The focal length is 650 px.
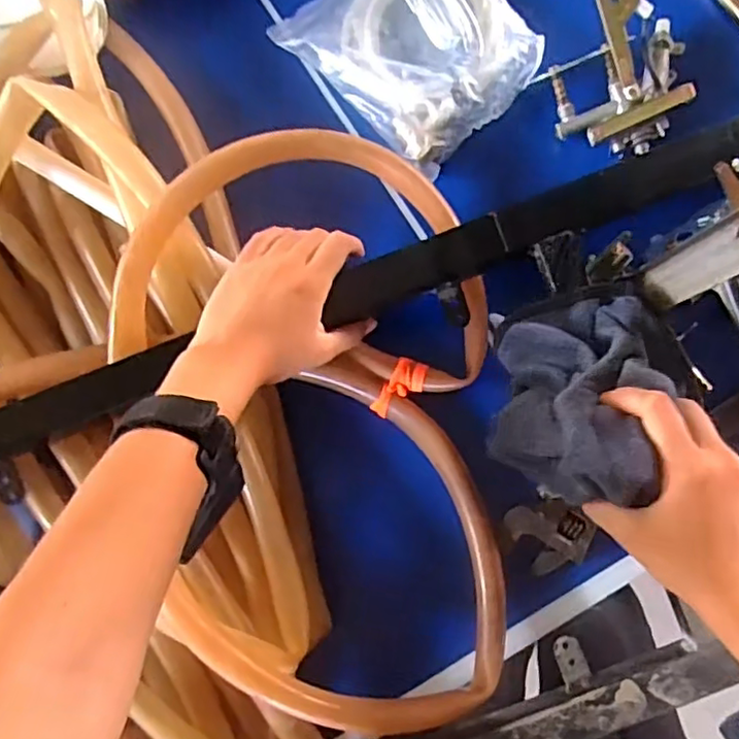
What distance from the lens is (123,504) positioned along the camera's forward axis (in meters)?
0.295

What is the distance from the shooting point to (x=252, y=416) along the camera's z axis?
1.638ft

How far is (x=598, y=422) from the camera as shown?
332 millimetres

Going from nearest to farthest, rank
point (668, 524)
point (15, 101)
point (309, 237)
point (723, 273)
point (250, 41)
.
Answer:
point (668, 524)
point (723, 273)
point (309, 237)
point (15, 101)
point (250, 41)

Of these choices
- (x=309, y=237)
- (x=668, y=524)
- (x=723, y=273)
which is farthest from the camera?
(x=309, y=237)

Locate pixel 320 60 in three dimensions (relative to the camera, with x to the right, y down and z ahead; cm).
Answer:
(-3.3, -22.6, 51.3)

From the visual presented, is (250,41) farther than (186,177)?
Yes

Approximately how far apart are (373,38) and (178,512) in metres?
0.391

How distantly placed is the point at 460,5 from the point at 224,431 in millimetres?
366

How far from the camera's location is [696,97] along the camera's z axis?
17.65 inches

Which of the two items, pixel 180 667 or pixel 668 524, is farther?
pixel 180 667

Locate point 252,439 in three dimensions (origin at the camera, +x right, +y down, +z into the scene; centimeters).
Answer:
(-8.5, 5.4, 49.3)

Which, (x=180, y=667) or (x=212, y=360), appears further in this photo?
(x=180, y=667)

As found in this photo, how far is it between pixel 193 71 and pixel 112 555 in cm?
46.1

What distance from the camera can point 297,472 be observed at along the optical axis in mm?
517

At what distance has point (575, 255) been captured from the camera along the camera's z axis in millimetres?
418

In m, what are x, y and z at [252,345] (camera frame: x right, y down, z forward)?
(-0.070, -0.013, 0.413)

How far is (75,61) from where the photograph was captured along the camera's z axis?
0.512m

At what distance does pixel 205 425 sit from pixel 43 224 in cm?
29.2

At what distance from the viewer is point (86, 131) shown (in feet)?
1.601

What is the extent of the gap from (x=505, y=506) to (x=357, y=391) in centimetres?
14.1

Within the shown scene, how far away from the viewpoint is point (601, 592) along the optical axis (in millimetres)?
463

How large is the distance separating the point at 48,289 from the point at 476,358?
32.8cm
